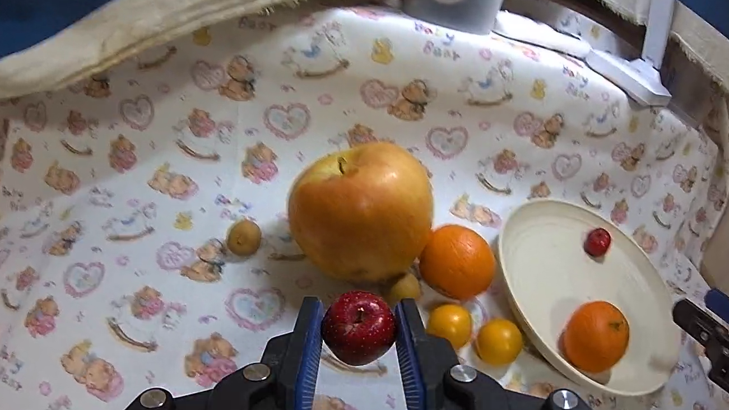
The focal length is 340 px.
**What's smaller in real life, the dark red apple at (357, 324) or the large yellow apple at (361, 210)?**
dark red apple

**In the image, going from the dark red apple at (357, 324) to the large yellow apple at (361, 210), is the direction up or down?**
up

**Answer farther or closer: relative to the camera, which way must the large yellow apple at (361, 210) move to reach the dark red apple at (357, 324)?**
closer

